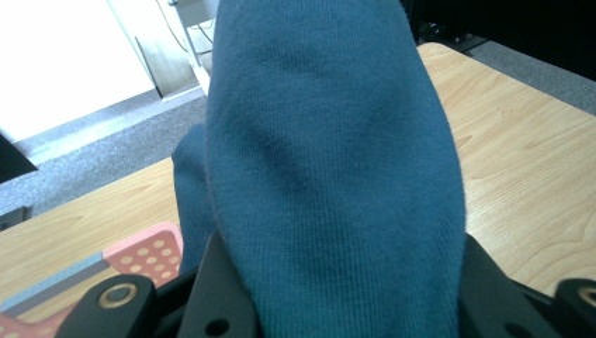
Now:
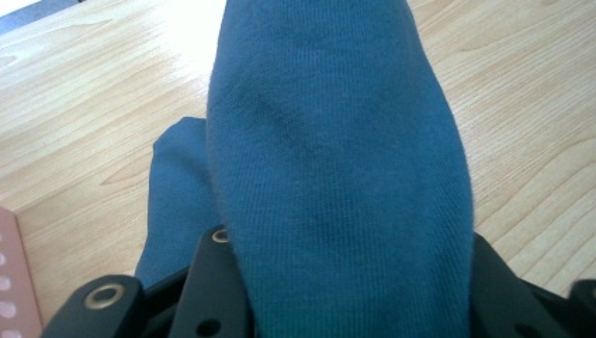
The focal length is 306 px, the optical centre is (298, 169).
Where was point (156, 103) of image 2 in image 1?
hidden
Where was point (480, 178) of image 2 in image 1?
hidden
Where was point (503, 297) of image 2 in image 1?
on the gripper
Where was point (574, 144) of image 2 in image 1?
[549, 245]
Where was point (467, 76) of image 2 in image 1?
[477, 196]
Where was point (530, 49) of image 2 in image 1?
[519, 179]
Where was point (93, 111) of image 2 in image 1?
hidden
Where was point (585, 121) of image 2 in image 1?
[556, 230]
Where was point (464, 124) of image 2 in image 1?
[477, 228]
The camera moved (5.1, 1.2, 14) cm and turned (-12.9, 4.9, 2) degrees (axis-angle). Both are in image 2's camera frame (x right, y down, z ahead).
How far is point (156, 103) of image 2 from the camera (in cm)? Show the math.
Same point in image 1: hidden, so can't triangulate
Depth ≈ 23.1 cm
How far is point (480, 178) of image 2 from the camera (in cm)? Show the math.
Same point in image 1: hidden, so can't triangulate
Depth ≈ 18.4 cm
